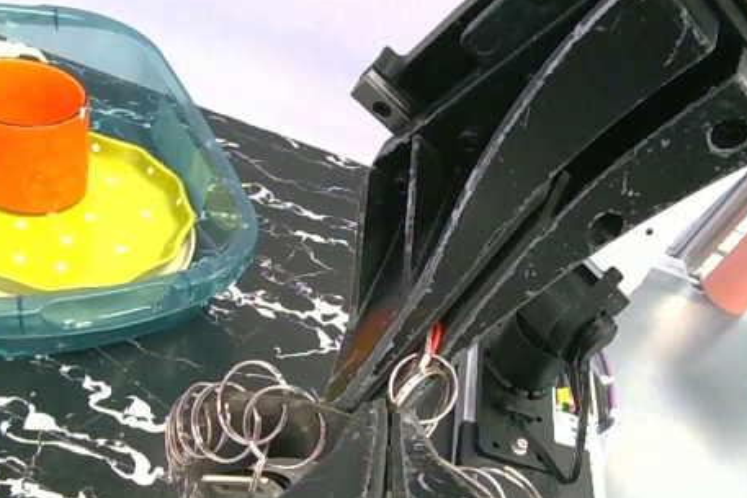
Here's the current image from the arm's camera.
how far ahead of the gripper tips is the orange cup along its axis
Use a full sentence.

The forward distance from the fingertips along the tool axis to the orange cup is 0.309 metres.

Where does the orange cup sit laterally compared with the fingertips? Use a full sentence.

Seen from the wrist camera, the orange cup is offset from the fingertips by 0.278 metres to the left.

